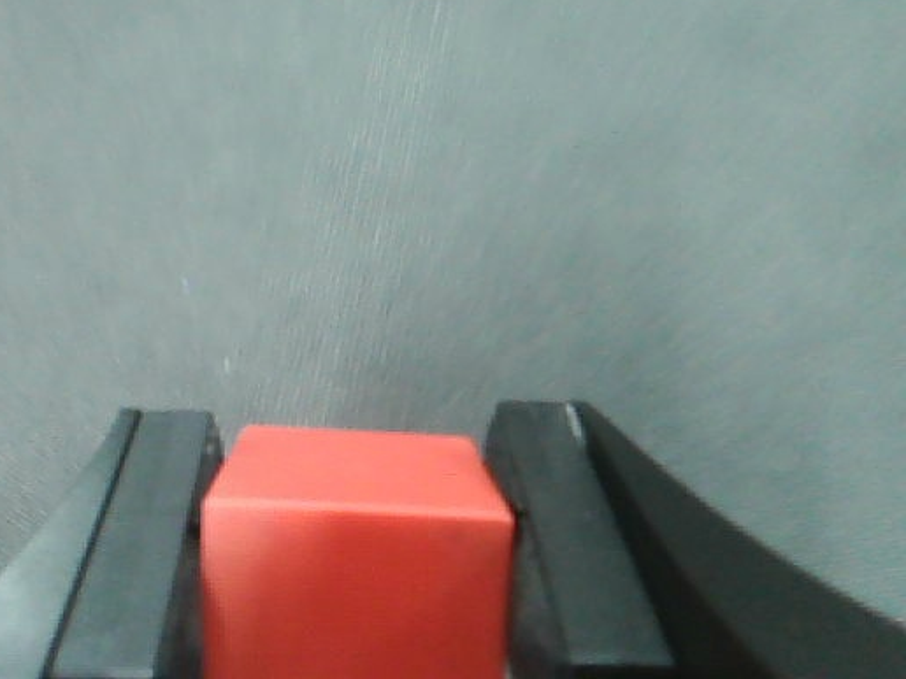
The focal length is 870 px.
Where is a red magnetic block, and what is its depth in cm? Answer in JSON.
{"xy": [357, 546], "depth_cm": 9.2}
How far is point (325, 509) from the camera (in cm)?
9.2
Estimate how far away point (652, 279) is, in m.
0.284
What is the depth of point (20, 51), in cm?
33.7
